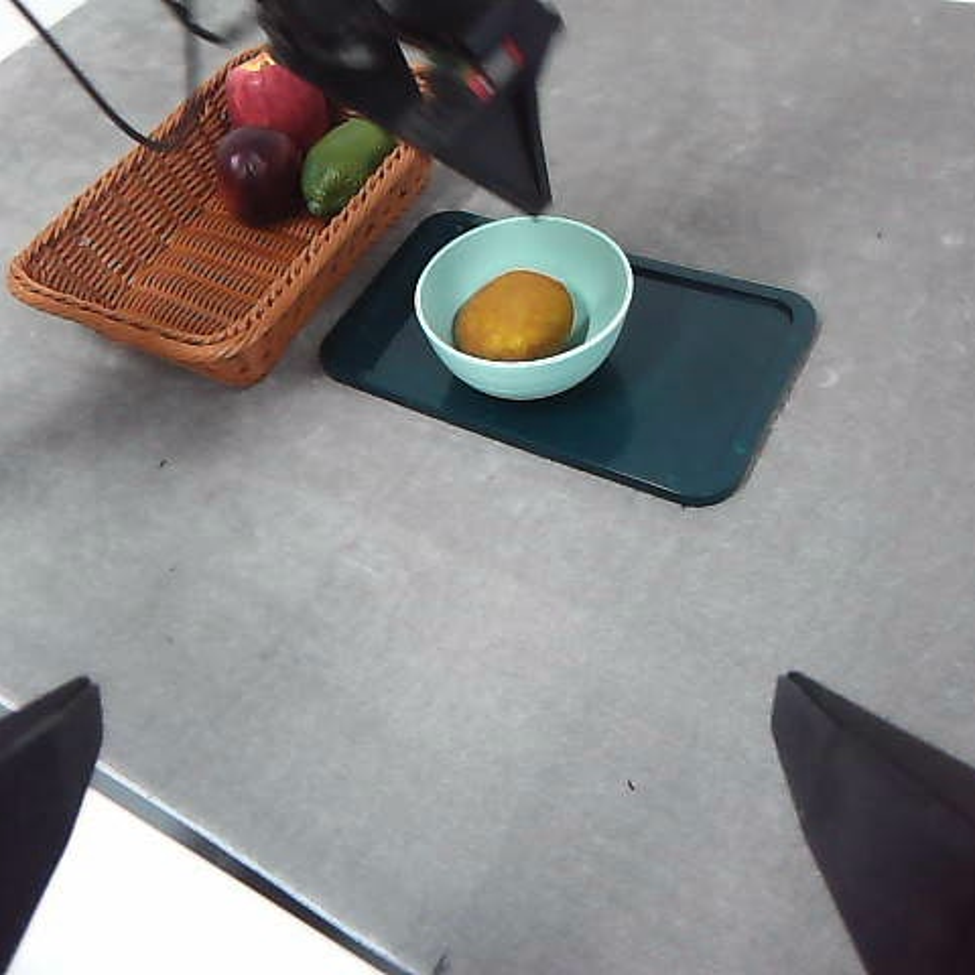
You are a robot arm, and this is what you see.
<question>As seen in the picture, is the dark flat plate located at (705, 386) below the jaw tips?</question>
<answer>No.</answer>
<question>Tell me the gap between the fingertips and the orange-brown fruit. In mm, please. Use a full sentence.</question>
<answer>The orange-brown fruit sits 410 millimeters from the gripper's fingertips.</answer>
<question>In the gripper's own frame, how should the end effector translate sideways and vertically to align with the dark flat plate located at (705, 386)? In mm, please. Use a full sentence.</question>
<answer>The sideways and vertical offset from the gripper's axis to the dark flat plate located at (705, 386) is 151 millimeters right and 63 millimeters down.</answer>
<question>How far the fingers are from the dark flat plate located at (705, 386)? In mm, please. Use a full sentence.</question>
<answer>From the fingertips, the distance to the dark flat plate comes to 429 millimeters.</answer>
